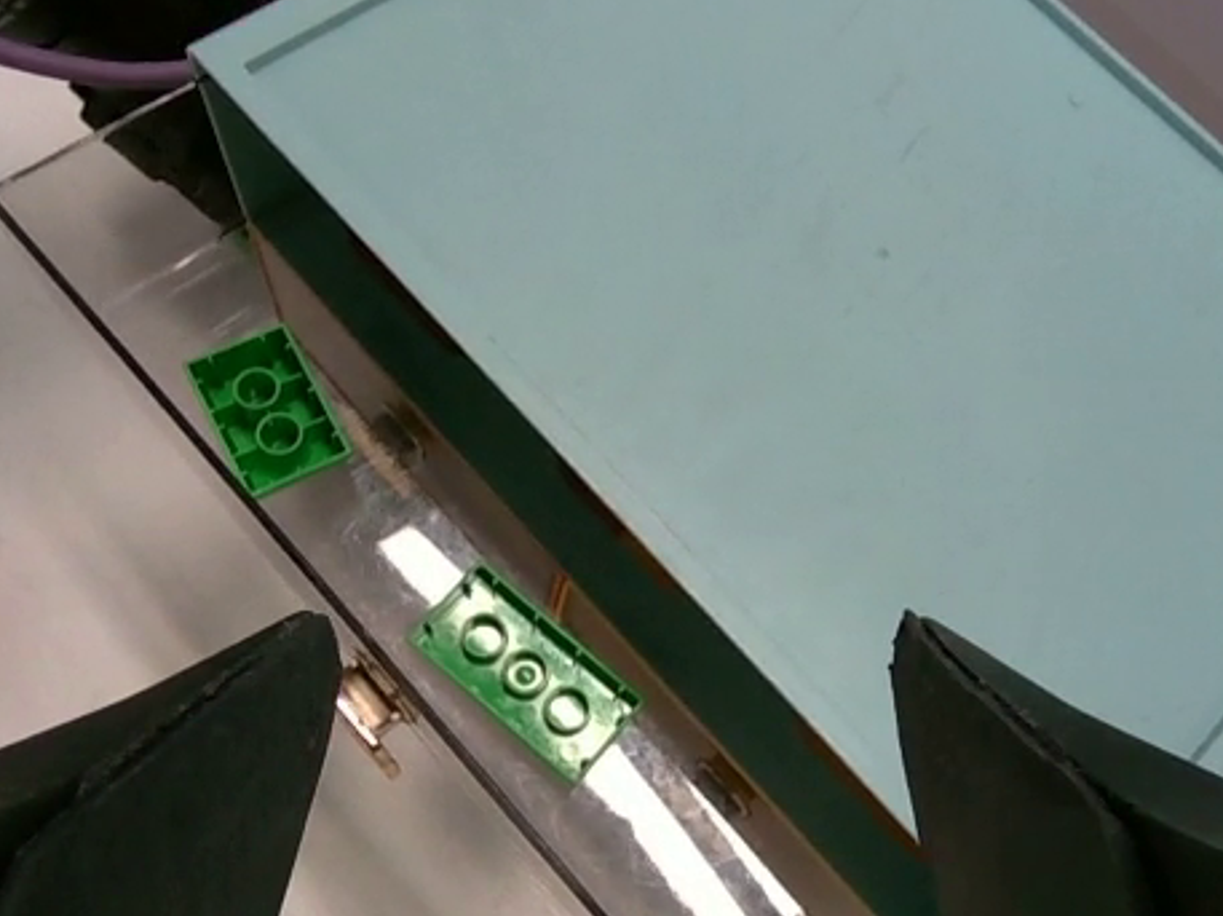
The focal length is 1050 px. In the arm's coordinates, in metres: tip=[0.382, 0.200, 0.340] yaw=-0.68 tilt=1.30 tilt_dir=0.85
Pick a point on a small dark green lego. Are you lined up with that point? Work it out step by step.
Small dark green lego: pixel (279, 435)
Spot straight below the gripper: (511, 865)
Error right in the picture: about -0.082 m
Error up in the picture: about 0.102 m
Picture right, in the arm's axes = (cos(yaw), sin(yaw)) = (cos(-0.68), sin(-0.68)) = (0.778, -0.629)
Picture up, in the arm's axes = (-sin(yaw), cos(yaw)) = (0.629, 0.778)
Move = error right * picture right + error up * picture up = -0.082 * (0.778, -0.629) + 0.102 * (0.629, 0.778) = (0.000, 0.131) m
New position = tip + move = (0.382, 0.200) + (0.000, 0.131) = (0.382, 0.331) m
Distance to move = sqrt(0.000^2 + 0.131^2) = 0.131 m
Lined up (within 0.02 m)? 0.131 >= 0.02, so no
